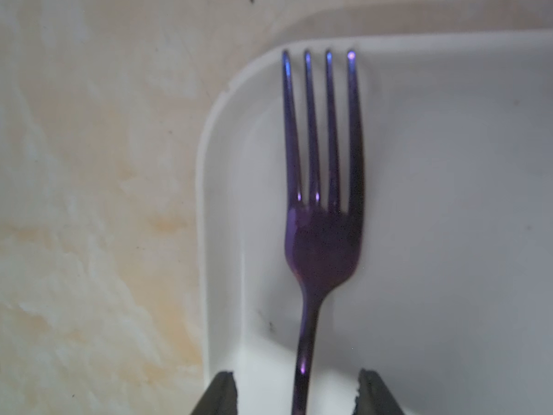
Where is the white tray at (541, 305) left-right relative to the gripper fingers, and how far? Round it.

right: 5 cm

lateral/vertical alignment correction for the purple fork
Round it.

right: 0 cm / up: 4 cm

Identify whether the end effector should move up or down in the wrist image to point at the white tray.

up

